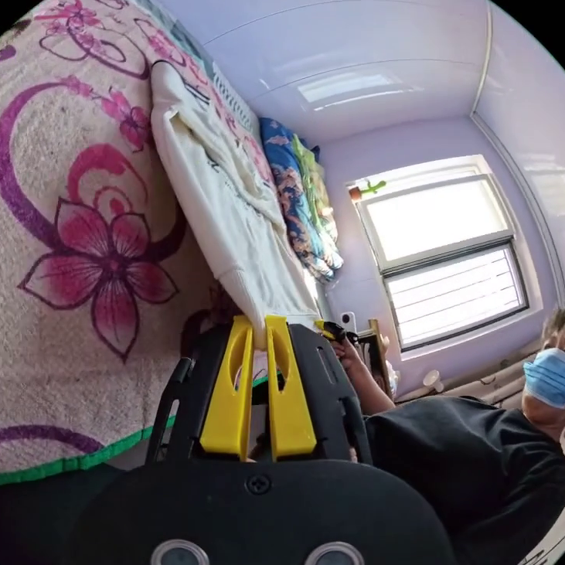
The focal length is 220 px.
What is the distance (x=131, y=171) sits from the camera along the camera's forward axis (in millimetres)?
191

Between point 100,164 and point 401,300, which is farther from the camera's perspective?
point 401,300

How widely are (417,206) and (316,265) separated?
4.039ft

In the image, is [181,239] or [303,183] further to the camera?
[303,183]

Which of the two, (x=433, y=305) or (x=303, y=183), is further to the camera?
(x=433, y=305)

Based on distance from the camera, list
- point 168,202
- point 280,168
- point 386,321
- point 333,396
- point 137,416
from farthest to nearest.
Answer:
point 386,321 → point 280,168 → point 168,202 → point 137,416 → point 333,396

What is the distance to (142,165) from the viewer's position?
21.3 centimetres

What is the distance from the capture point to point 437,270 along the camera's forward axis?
1675mm

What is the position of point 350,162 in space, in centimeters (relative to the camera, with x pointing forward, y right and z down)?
(185.1, 64.2, -113.0)

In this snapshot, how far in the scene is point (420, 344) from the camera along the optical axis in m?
1.607

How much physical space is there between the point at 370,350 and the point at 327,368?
1.274 metres

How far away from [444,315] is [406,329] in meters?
0.375

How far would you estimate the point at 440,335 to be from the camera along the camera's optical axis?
1.567m

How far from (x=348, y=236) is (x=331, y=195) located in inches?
15.81

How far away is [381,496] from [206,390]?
67 millimetres

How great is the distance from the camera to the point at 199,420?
59 mm

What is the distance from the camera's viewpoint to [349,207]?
71.03 inches

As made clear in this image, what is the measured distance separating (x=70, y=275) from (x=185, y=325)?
12.8cm

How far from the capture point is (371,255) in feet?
5.610

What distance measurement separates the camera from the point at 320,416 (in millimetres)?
64

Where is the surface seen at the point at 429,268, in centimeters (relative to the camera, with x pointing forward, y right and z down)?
(168.4, 128.8, -16.1)

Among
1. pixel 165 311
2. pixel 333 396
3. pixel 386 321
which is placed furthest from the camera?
pixel 386 321

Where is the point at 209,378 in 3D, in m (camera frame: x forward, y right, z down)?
(0.076, -0.028, 0.037)
